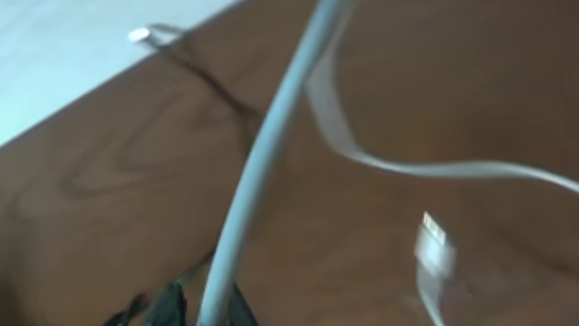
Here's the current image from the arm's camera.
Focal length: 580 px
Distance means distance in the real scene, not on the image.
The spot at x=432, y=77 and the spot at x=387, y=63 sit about 3.7 centimeters from each other.
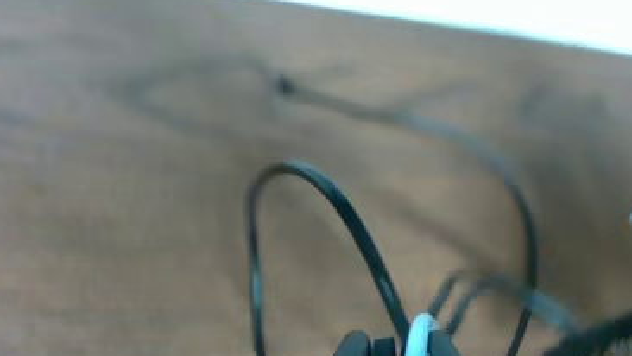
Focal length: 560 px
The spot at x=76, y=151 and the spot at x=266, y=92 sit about 13.3 centimeters from each other.
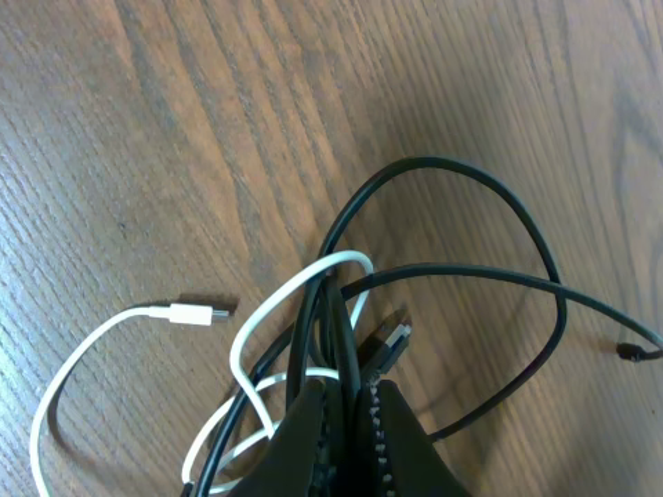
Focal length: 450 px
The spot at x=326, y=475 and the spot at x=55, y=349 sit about 15.2 centimeters from each other.
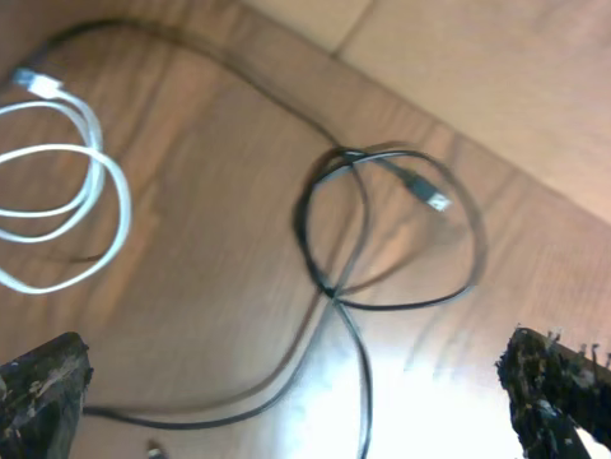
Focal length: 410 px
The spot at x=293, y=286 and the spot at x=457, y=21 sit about 21.0 centimeters from each other.
